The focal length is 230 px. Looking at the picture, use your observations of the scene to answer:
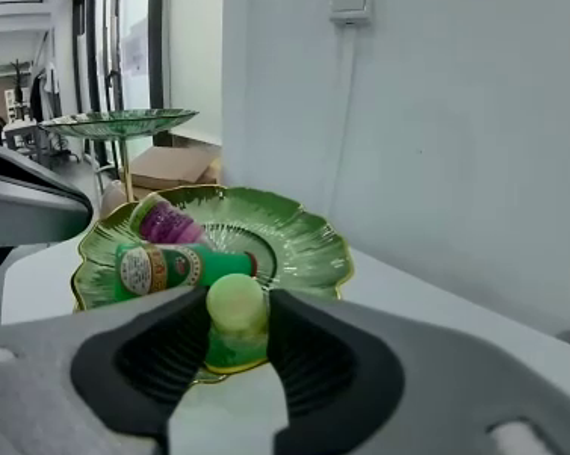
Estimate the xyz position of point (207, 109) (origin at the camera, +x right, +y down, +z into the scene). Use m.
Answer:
(-0.399, -0.626, 1.061)

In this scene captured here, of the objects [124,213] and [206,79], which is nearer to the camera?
[124,213]

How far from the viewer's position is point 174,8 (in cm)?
86.7

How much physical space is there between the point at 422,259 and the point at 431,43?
444 mm

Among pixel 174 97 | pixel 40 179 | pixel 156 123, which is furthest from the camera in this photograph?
pixel 174 97

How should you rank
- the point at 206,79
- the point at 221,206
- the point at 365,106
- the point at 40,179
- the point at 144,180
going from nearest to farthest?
the point at 40,179, the point at 221,206, the point at 365,106, the point at 144,180, the point at 206,79

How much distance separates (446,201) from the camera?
441 millimetres

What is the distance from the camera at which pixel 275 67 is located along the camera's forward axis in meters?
0.489

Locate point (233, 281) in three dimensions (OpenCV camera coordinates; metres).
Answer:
(-0.025, 0.028, 0.115)

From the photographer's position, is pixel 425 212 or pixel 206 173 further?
pixel 206 173

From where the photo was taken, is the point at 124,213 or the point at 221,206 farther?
the point at 221,206

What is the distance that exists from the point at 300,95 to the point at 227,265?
1.617ft

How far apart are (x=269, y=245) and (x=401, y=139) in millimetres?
394

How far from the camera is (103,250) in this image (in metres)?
0.139

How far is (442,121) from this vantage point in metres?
0.383

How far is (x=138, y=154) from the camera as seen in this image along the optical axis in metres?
1.663

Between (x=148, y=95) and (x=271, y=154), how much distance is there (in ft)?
4.278

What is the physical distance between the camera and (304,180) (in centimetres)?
59.4

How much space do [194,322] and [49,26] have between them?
438.4cm

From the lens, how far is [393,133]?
0.441m

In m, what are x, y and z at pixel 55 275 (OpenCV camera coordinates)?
(-0.396, 0.111, 0.288)

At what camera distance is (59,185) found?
9.7 cm

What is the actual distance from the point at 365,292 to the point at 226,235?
0.281 metres
